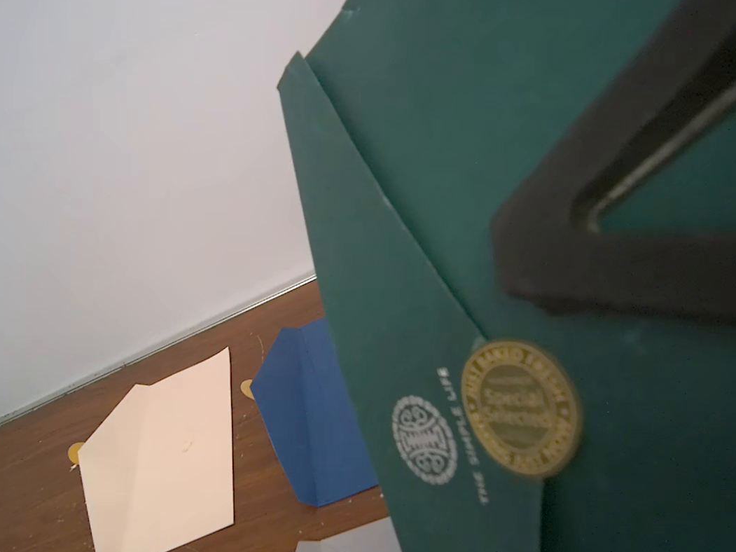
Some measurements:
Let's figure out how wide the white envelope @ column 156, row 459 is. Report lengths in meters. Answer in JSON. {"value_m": 0.150}
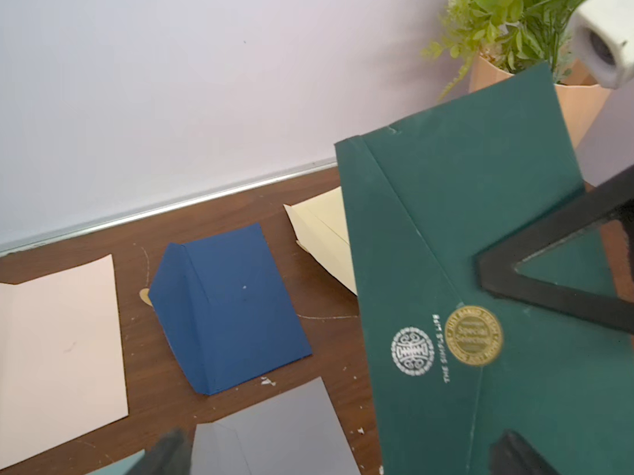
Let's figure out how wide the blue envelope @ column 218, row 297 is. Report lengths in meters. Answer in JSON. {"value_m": 0.141}
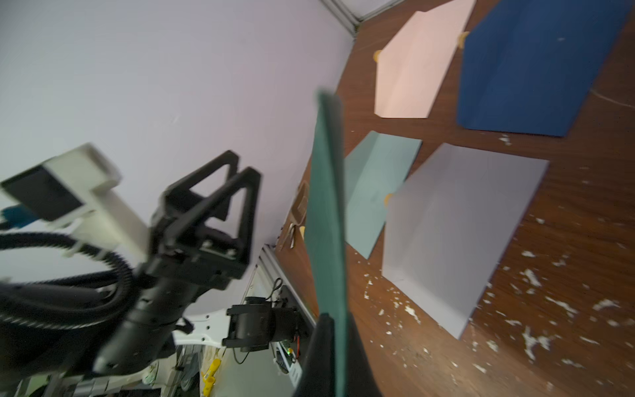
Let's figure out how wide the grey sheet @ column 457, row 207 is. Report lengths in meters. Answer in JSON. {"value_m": 0.187}
